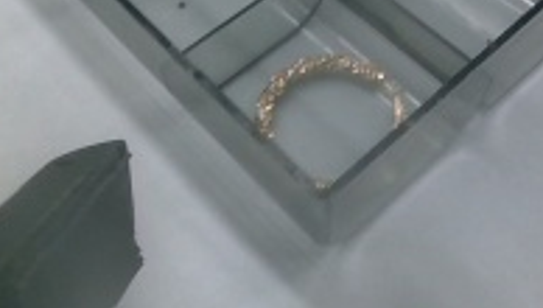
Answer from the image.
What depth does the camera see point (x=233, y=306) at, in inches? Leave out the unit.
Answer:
6.1
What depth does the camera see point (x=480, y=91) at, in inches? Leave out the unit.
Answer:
6.1
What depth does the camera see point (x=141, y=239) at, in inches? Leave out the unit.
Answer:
6.5
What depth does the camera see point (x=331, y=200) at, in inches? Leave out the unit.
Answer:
4.8
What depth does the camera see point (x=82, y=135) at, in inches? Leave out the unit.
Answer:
7.2
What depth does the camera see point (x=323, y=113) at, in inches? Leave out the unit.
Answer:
7.0
